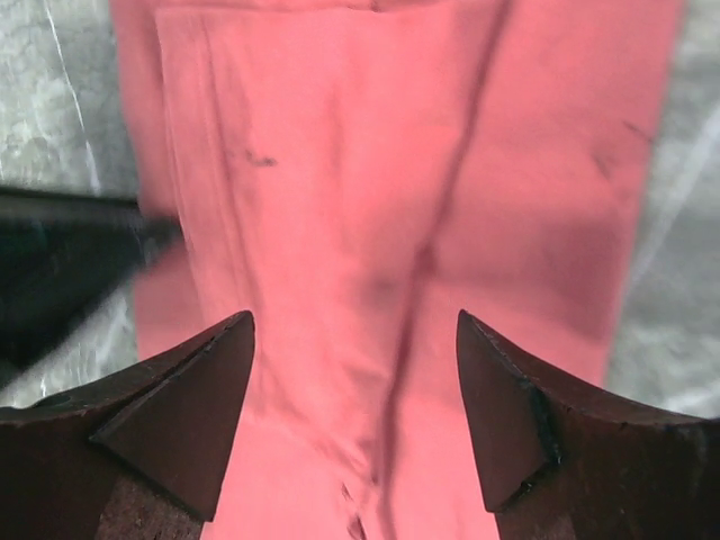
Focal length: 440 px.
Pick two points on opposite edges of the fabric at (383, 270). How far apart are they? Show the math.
Real size ~ 22.0 cm
Edge pixels: (154, 270), (624, 270)
Apparent size = 624 - 154 = 470 px
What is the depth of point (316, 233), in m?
0.200
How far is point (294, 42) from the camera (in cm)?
18.0
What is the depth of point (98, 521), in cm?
6.9
